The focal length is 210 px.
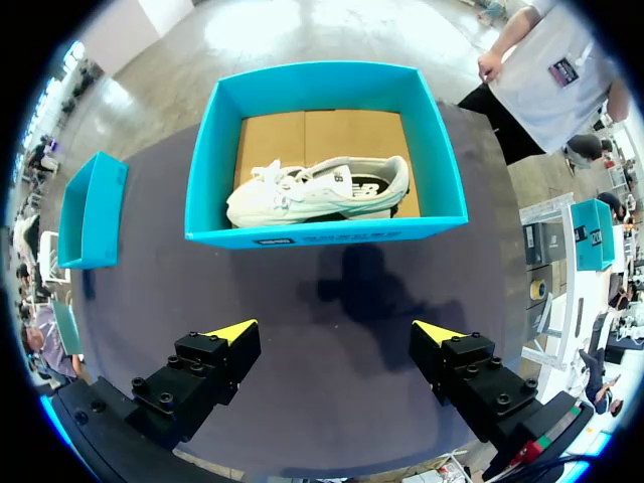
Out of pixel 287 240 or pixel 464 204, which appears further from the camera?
pixel 287 240

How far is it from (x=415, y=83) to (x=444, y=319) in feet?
1.492

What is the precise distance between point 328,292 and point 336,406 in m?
0.243

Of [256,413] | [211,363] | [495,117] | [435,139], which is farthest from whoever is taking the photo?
[495,117]

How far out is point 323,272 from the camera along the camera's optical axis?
1.193 feet

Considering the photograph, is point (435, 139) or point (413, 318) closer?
point (435, 139)

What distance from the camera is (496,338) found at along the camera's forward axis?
360 millimetres

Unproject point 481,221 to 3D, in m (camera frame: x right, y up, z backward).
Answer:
(0.318, 0.056, -0.383)

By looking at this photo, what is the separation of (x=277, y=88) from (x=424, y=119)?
0.901 feet

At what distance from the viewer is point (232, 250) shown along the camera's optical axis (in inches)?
14.23

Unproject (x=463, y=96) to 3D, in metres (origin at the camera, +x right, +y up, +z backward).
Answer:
(0.374, 0.444, -0.418)

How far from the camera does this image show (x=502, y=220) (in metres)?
0.386

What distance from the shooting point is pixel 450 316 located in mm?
363

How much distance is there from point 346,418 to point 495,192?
2.001 ft

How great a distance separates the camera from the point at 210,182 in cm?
28.3

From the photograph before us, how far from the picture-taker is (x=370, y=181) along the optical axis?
0.326 metres

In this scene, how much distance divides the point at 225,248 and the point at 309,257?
0.150 metres

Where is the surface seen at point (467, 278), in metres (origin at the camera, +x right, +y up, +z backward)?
(0.268, -0.063, -0.371)

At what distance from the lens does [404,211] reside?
374 mm

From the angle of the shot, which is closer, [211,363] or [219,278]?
[211,363]

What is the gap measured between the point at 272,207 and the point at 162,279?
32.6 centimetres

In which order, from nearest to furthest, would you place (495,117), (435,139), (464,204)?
1. (464,204)
2. (435,139)
3. (495,117)

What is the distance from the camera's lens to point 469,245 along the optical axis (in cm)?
37.7
